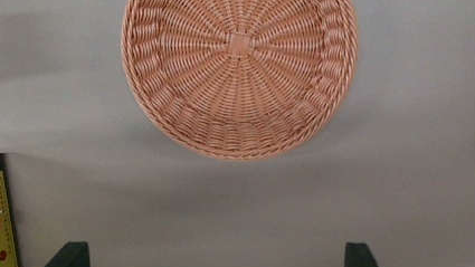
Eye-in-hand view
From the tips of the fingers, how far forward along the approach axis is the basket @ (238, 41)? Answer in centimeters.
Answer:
43.3
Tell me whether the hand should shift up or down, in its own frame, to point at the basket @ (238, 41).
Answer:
up
